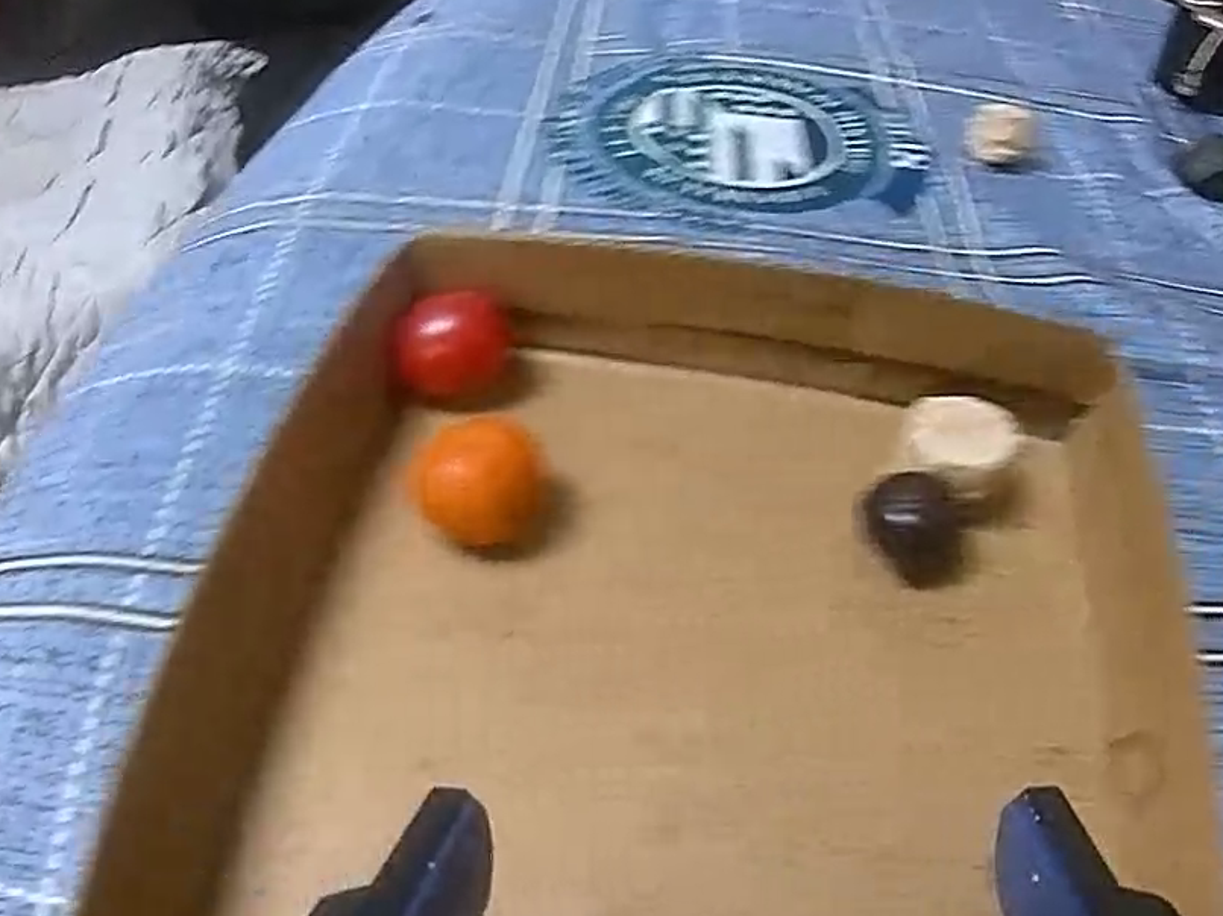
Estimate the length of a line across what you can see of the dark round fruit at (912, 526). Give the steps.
True size ≈ 2.2 cm
Opposite edges: (880, 555), (950, 495)
Size in pixels = √((950 − 880)² + (555 − 495)²) = 92 px
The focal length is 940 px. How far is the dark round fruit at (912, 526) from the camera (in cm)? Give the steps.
Depth = focal length × true size / size in pixels = 940 × 2.2 / 92 = 22.5 cm
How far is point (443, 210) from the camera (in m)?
0.290
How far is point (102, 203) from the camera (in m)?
0.549
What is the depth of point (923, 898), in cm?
18.0
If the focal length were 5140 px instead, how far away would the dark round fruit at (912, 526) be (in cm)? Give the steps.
Depth = focal length × true size / size in pixels = 5140 × 2.2 / 92 = 122.9 cm
